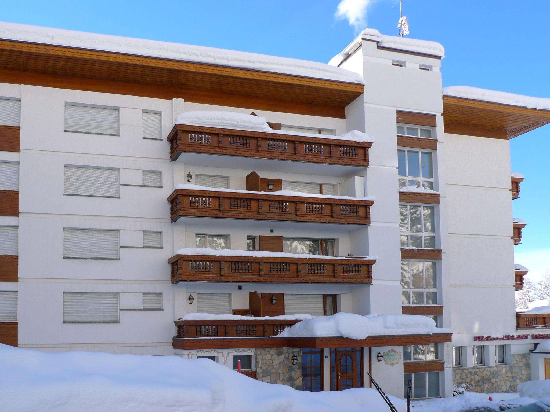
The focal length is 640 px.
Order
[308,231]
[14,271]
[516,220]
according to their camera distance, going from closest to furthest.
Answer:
1. [14,271]
2. [308,231]
3. [516,220]

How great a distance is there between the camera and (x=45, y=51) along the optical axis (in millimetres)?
26172

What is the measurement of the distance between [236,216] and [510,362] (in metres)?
17.7

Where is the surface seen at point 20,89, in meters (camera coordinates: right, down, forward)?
(-10.96, -4.99, 27.33)

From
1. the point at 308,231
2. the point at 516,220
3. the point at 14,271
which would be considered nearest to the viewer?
the point at 14,271

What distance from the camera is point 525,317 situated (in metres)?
35.2

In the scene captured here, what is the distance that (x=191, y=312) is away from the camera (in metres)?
28.4

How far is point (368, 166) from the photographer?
31.0 meters

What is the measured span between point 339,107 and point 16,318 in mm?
18416

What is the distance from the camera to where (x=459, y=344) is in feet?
109

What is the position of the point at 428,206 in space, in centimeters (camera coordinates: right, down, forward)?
(798, 5, 3306)

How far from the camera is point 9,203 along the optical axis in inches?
1051

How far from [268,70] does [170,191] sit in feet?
23.8

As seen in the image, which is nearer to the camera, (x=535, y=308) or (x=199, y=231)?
(x=199, y=231)

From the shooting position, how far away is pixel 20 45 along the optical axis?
1018 inches

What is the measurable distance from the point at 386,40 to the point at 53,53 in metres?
16.3

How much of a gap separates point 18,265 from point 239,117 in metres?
11.4

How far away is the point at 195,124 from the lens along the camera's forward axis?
28.2 meters

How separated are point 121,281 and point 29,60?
10.2m

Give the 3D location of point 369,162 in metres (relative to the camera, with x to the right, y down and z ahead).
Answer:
(4.66, -2.15, 31.36)

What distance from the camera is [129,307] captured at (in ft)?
90.5

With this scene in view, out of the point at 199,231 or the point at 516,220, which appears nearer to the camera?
the point at 199,231
